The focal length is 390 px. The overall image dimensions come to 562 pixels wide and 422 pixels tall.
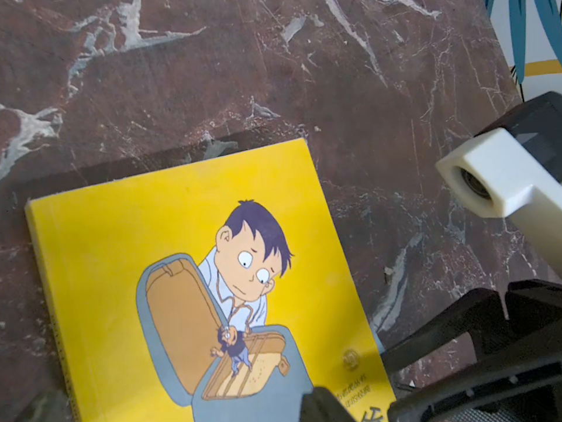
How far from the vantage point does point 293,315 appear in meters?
0.200

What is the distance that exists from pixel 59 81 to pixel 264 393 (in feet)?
0.513

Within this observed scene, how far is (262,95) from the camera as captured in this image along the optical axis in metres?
0.238

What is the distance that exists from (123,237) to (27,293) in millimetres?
41

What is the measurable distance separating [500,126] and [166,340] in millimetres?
168

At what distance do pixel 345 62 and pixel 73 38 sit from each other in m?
0.204

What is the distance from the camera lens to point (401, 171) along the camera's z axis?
329 mm

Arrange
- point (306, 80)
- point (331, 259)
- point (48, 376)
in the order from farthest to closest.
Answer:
1. point (306, 80)
2. point (331, 259)
3. point (48, 376)

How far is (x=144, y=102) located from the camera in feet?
0.588

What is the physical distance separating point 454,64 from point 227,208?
0.343 meters

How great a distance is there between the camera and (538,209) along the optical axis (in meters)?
0.203

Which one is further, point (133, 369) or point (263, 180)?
point (263, 180)

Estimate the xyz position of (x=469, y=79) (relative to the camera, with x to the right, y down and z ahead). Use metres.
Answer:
(0.182, -0.127, 0.453)

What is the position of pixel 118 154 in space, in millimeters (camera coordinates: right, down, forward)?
(-74, -24, 166)

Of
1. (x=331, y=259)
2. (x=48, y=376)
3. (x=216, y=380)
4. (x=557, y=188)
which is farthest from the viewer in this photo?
(x=331, y=259)

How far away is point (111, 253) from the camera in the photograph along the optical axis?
0.143m

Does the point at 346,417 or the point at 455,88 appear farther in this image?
the point at 455,88

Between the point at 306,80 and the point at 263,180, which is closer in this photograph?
the point at 263,180

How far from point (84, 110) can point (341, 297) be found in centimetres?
15.6

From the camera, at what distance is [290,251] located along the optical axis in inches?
8.07

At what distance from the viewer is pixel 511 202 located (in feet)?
0.651

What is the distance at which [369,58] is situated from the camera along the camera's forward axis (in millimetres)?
329

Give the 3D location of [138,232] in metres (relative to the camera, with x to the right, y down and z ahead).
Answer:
(-0.058, 0.008, 0.151)
